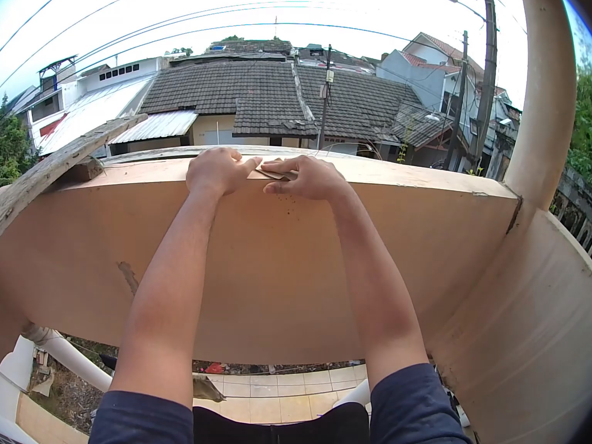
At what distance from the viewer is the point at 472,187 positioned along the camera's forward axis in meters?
0.526

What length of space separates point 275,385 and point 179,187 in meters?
3.625

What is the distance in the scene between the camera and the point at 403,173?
528 mm

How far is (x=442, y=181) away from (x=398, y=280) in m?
0.372

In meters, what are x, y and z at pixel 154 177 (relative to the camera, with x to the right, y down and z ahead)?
(-0.278, -0.088, 0.400)

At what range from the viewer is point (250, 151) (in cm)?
132.6

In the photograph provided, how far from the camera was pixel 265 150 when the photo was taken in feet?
4.343

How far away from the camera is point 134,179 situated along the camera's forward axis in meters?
0.394

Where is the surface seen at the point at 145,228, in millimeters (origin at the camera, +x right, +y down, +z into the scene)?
(-349, 14, 469)

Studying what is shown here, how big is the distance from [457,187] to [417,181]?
14.4 cm

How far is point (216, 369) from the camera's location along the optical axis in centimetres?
323.5

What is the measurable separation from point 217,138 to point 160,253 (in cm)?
958.3

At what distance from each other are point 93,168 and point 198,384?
1436 millimetres

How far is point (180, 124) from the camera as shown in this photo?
843.6 centimetres

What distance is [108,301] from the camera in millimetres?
500

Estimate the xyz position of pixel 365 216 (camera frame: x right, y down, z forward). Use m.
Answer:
(0.108, -0.009, 0.355)

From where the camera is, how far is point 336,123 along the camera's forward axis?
8.911 m
